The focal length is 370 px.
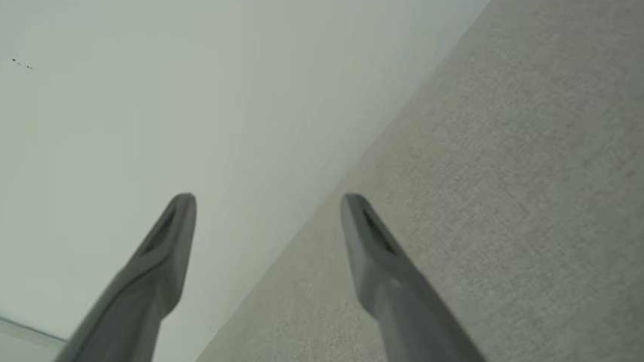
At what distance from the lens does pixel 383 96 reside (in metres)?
0.64

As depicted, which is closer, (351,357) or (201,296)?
(351,357)

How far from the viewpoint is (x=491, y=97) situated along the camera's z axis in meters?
0.30

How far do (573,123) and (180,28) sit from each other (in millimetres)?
525

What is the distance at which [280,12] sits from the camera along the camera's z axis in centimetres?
55.0

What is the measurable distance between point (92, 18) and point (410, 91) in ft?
1.73

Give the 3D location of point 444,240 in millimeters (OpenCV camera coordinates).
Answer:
(84, 41, 269)

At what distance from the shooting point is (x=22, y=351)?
2.869 feet

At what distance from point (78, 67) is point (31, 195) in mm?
328

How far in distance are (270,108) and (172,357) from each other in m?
0.83

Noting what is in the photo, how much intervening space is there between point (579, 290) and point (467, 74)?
0.731 feet

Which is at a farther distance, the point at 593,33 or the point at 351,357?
the point at 351,357

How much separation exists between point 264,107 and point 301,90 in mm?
70

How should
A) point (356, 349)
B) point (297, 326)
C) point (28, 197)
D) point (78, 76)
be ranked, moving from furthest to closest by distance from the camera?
point (28, 197)
point (78, 76)
point (297, 326)
point (356, 349)

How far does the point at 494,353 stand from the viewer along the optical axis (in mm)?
204

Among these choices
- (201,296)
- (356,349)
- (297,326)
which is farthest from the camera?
(201,296)

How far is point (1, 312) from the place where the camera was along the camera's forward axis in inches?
34.31

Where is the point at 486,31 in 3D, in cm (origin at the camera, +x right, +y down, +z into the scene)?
(15.1, -13.9, 36.4)

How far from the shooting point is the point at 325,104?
0.63 meters

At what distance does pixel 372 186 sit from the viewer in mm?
395

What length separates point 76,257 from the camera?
786 mm

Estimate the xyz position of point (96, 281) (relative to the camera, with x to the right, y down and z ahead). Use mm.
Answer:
(-555, 250, 825)
